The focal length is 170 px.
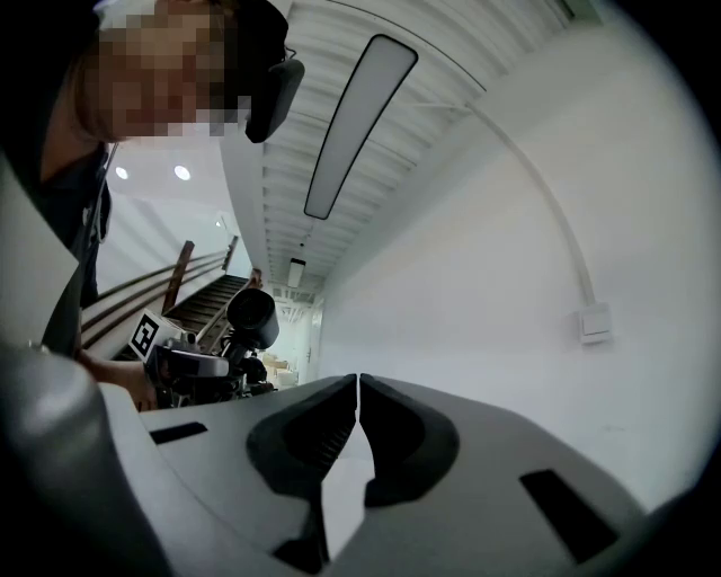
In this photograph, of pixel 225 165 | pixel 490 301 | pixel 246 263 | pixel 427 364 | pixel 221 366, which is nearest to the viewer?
pixel 221 366

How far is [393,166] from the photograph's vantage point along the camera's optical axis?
106.8 centimetres

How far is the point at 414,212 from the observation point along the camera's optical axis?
40.25 inches

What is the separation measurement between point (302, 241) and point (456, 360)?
211.4 centimetres

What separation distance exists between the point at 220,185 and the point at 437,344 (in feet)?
12.284

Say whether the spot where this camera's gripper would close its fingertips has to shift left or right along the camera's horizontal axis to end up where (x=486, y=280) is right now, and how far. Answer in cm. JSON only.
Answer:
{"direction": "right", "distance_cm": 47.1}

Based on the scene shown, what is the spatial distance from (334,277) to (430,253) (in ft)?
6.629

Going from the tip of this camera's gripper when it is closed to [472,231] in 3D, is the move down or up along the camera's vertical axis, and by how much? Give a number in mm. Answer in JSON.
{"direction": "up", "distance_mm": 291}

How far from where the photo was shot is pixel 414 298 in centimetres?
89.7

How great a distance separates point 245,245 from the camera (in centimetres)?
201.2

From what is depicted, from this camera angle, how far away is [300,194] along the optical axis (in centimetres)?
137.9

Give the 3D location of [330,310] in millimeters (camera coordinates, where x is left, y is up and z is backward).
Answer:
(421, -328, -2498)

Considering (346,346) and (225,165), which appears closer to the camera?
(225,165)

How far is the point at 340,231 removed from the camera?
6.206 ft

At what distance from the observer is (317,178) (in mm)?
889

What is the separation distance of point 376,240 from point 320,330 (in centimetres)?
195.9

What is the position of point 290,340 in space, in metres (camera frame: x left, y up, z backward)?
(2.142, -1.633, -4.967)

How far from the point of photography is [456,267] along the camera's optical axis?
26.43 inches

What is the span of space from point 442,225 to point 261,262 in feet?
8.580

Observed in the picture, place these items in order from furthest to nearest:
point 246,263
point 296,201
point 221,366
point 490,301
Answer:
point 246,263
point 296,201
point 490,301
point 221,366

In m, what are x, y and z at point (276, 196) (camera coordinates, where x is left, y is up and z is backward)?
(0.770, 0.861, -1.390)

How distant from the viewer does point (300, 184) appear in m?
1.266

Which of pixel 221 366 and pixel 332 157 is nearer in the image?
pixel 221 366

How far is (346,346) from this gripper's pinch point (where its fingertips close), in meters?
1.643

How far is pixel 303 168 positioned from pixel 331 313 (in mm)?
1834

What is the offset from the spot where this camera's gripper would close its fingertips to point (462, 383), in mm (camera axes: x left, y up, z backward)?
(-390, -300, -418)
